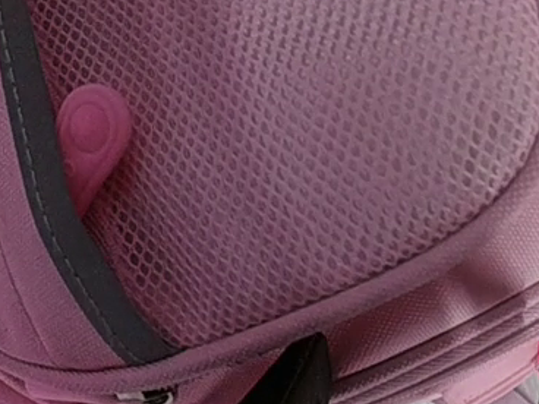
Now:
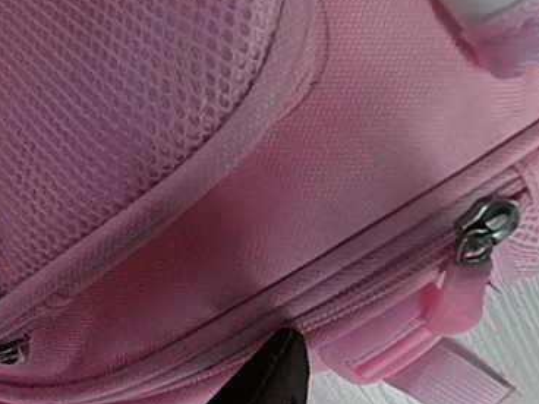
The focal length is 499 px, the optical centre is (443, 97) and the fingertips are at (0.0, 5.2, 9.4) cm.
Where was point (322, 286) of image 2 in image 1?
[482, 337]
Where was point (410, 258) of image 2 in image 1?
out of view
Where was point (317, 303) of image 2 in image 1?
[478, 350]
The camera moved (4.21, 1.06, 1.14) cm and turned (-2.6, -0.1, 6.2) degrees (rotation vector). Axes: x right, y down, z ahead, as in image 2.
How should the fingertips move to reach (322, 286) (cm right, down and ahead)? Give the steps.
Match in image 1: (482, 337)
Lens distortion: too large to triangulate
Depth by eye ≈ 9.2 cm
Right of the camera ≈ -2.4 cm
Down from the camera ≈ 3.8 cm
From the fingertips = (right, down, depth) - fingertips = (-2.4, 3.8, 9.2) - (0.0, 5.2, 9.4) = (-2.4, -1.4, -0.2) cm
Between the fingers? maybe
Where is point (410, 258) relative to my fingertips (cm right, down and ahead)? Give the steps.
Match in image 1: out of view, so can't triangulate
Depth by eye ≈ 9.8 cm
Right of the camera ≈ -0.7 cm
Down from the camera ≈ 3.3 cm
From the fingertips = (right, down, depth) - fingertips = (-0.7, 3.3, 9.8) - (0.0, 5.2, 9.4) = (-0.7, -1.9, 0.4) cm
Between the fingers? maybe
